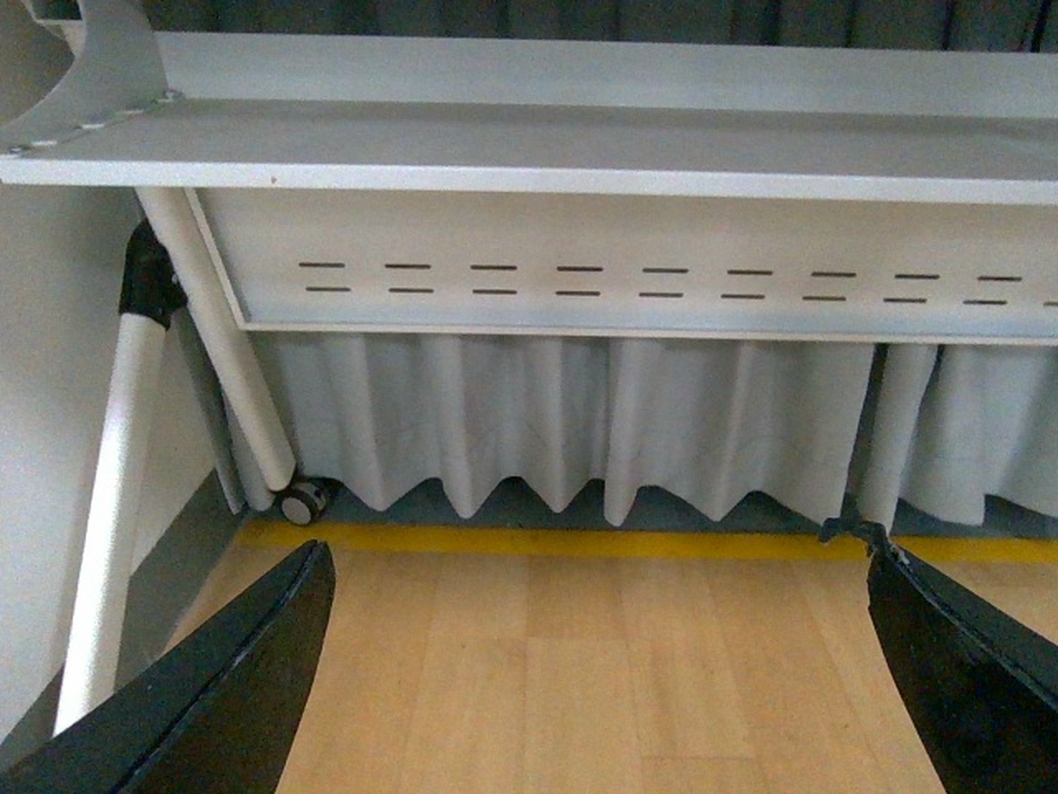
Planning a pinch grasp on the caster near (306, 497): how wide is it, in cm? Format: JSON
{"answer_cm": 7.2}
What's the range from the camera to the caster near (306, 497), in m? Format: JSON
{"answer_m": 0.888}
